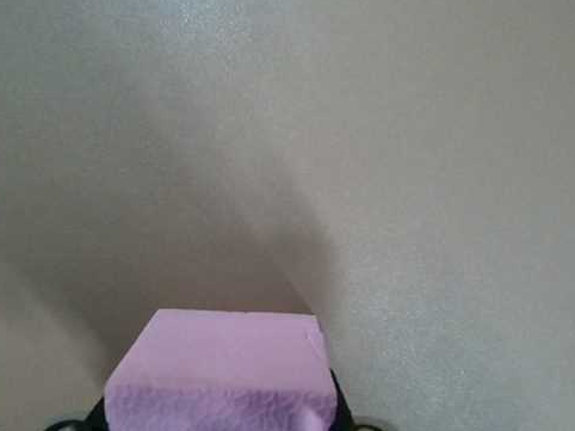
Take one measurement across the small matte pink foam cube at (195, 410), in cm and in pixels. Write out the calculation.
Actual span ~ 5.8 cm
Edges: (105, 410), (334, 410)
Apparent span = 334 - 105 = 229 px
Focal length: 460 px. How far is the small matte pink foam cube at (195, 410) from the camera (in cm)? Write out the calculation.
Distance = focal length * actual span / apparent span = 460 * 5.8 / 229 = 11.7 cm
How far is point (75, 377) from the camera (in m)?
0.182
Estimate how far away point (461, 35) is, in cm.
16.1
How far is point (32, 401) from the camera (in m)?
0.183
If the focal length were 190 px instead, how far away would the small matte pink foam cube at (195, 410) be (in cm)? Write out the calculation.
Distance = focal length * actual span / apparent span = 190 * 5.8 / 229 = 4.8 cm
